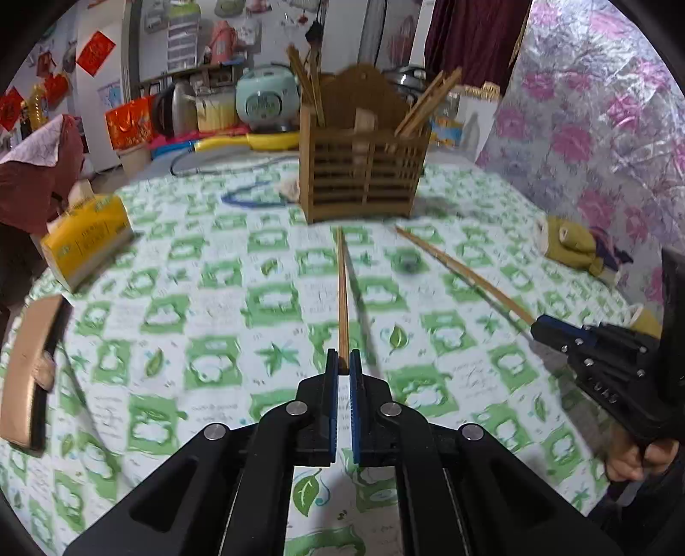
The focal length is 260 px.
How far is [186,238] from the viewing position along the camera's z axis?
0.26m

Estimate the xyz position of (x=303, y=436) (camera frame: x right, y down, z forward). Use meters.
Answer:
(-0.012, 0.045, 0.072)

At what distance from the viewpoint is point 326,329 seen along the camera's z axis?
0.20m

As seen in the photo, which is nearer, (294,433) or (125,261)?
(294,433)

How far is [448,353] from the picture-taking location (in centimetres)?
19.4

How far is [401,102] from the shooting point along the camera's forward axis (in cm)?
27.4

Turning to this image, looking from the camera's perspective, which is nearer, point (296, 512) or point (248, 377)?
point (296, 512)

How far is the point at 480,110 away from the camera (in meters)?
0.68

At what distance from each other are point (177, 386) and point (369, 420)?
0.14 metres

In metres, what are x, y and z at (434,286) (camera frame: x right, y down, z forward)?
(0.089, -0.005, 0.249)

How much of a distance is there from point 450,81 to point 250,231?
0.969 ft

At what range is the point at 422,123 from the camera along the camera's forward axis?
0.26 meters

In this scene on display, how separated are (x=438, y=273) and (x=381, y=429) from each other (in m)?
0.22

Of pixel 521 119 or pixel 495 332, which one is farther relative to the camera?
pixel 521 119

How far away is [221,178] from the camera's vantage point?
0.40 metres

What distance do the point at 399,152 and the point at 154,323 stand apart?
308 mm

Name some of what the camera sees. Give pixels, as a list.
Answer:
- chopstick (342,295)

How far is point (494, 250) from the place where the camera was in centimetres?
31.0
